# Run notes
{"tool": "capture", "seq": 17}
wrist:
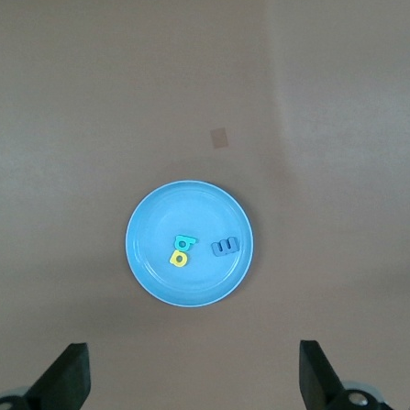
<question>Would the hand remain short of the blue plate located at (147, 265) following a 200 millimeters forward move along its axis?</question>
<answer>yep</answer>
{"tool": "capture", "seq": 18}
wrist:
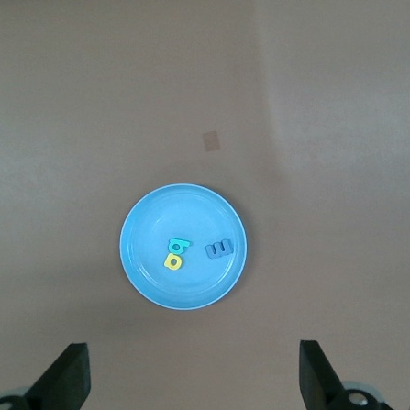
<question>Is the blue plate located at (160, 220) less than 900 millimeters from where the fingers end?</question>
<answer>yep</answer>
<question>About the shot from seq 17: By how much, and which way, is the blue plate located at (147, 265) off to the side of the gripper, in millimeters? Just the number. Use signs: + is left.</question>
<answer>104</answer>
